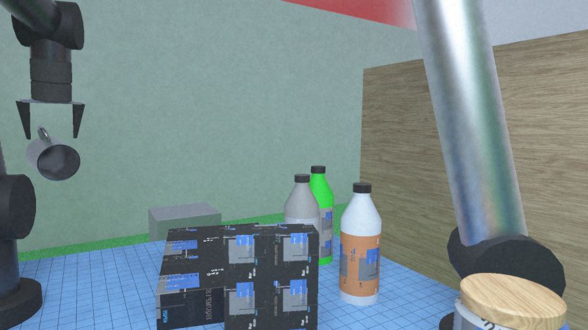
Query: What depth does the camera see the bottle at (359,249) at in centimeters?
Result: 56.2 cm
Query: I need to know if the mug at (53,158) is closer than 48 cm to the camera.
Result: no
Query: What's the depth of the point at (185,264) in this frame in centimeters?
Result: 59.1 cm
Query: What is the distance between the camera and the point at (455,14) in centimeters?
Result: 37.4 cm
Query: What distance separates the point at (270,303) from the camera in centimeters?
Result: 37.2 cm
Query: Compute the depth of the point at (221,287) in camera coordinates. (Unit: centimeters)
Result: 51.4 cm
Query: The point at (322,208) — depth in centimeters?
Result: 71.8 cm
